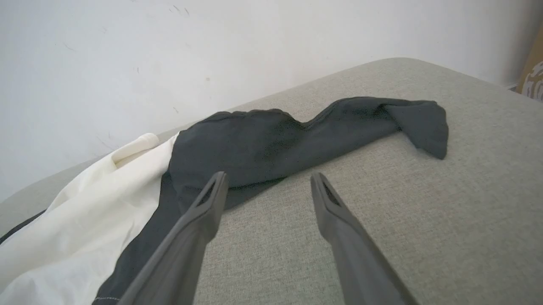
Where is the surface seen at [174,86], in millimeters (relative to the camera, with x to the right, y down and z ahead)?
(-245, -167, 531)

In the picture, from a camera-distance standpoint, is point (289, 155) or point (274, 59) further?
point (274, 59)

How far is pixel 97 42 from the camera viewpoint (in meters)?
0.450

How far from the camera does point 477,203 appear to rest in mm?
151

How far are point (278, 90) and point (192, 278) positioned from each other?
0.540 m

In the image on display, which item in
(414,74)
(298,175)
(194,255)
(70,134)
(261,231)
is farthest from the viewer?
(70,134)

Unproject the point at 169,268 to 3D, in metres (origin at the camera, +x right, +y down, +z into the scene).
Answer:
(-0.030, 0.034, 0.061)

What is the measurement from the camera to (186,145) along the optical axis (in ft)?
0.707

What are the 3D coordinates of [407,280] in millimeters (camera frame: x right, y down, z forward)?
(88, 83, 131)

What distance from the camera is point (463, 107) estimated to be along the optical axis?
0.766 ft

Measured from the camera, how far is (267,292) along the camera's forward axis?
0.152m

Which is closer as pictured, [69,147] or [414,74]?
[414,74]

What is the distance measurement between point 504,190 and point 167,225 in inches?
11.49

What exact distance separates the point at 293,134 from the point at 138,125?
0.538 m

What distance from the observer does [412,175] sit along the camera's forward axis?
0.182m

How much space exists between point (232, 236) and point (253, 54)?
0.446 m

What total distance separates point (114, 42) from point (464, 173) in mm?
644

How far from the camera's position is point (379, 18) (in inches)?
19.14

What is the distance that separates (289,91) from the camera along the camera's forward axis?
40.1cm

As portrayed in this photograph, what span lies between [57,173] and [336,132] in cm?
61.0

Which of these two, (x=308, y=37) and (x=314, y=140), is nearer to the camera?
(x=314, y=140)

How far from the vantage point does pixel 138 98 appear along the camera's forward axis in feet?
1.767

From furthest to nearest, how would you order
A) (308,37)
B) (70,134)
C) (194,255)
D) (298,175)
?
(70,134) > (308,37) > (298,175) > (194,255)
